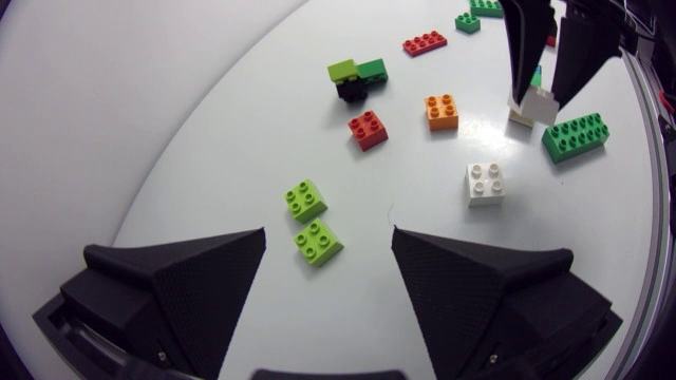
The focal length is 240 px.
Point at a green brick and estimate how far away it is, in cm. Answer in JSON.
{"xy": [318, 243], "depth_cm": 20.3}
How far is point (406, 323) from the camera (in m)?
0.155
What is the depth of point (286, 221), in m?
0.251
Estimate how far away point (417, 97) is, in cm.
26.0
